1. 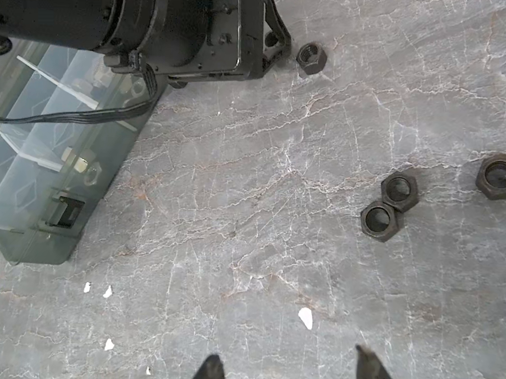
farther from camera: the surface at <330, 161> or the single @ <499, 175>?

The surface at <330, 161>.

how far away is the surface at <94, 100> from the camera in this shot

14.6 inches.

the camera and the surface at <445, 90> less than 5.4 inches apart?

No.

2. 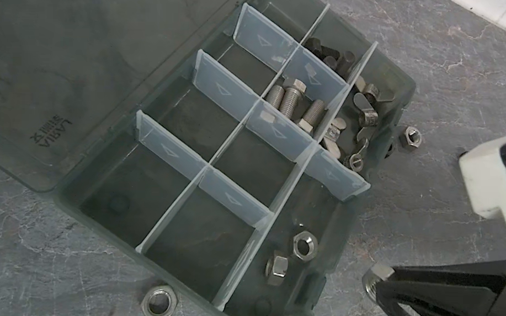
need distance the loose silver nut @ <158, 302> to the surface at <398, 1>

18.4 inches.

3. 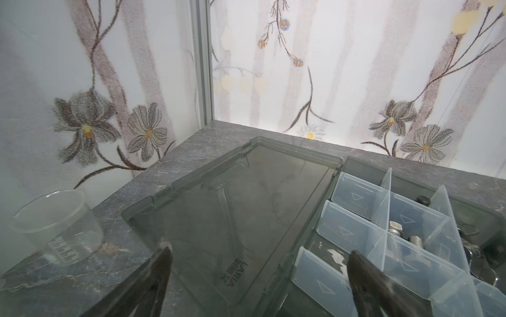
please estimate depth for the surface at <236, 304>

6.5 inches.

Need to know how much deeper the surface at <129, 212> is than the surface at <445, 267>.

2.8 inches.

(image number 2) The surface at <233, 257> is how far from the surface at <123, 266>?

3.3 inches.

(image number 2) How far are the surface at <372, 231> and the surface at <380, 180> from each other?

2.2 inches.

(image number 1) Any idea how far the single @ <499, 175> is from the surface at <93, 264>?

13.3 inches.

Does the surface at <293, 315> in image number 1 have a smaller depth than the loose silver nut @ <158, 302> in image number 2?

Yes.

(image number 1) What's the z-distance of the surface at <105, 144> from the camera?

13.1 inches.

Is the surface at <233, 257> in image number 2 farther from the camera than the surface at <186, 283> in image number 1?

Yes.

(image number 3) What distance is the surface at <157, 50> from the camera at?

13.9 inches.

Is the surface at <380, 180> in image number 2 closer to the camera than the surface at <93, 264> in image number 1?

No.

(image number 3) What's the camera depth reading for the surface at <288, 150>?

15.5 inches.

